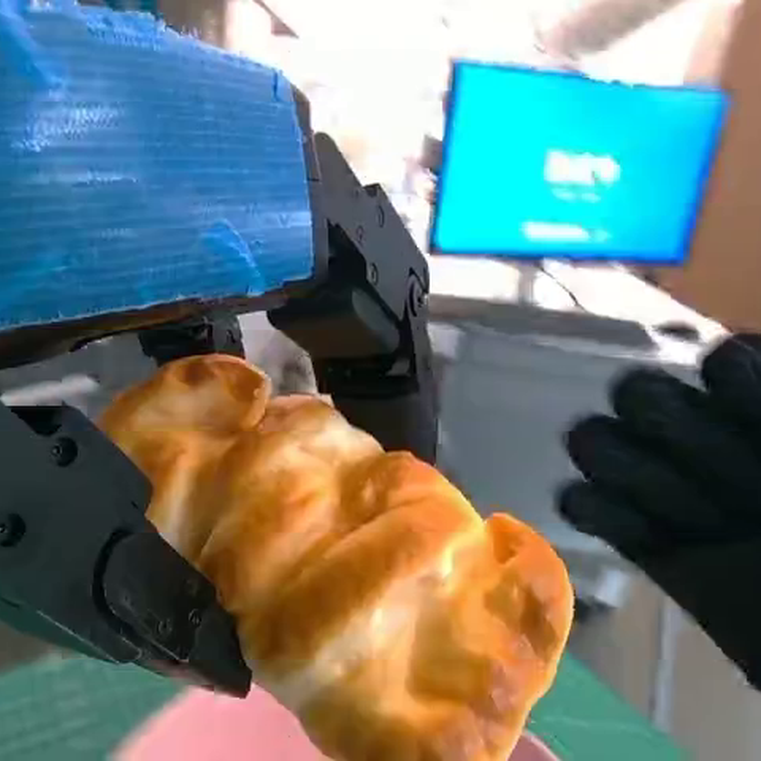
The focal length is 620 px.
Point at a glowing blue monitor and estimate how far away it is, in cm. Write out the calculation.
Location: (566, 165)
Endpoints: (445, 156), (705, 185)
Size in pixels = sqrt((705 - 445)^2 + (185 - 156)^2) = 262 px
Physical size ≈ 49.7 cm
Distance from the camera = focal length * physical size / size in pixels = 620 * 49.7 / 262 = 117.6 cm
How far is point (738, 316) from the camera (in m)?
2.991
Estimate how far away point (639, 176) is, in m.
1.149
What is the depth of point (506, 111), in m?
1.100
